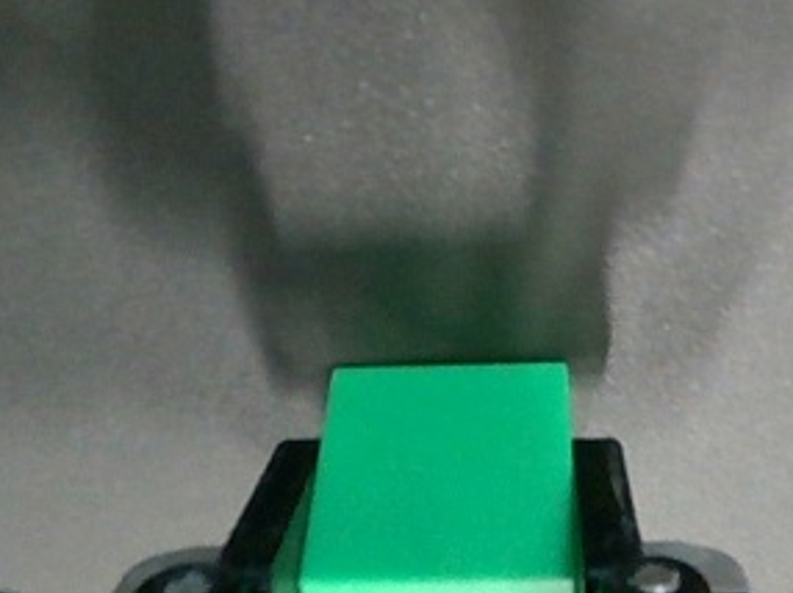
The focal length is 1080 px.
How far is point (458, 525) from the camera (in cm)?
13.5
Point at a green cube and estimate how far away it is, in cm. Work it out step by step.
Pixel: (439, 572)
Endpoints: (307, 540), (573, 534)
Size in the image = √((573 − 307)² + (540 − 534)²) = 266 px
Real size ≈ 3.3 cm
Distance from the camera = focal length × real size / size in the image = 1080 × 3.3 / 266 = 13.4 cm
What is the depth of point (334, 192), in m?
0.136
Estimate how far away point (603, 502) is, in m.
0.139
